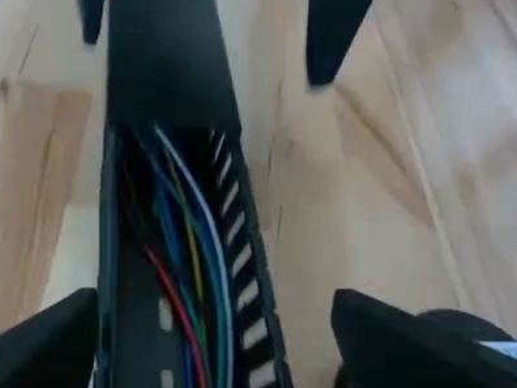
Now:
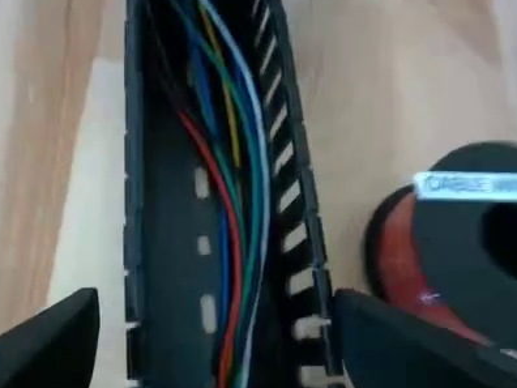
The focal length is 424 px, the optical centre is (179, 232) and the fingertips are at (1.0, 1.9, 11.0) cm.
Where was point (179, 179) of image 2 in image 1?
[144, 312]
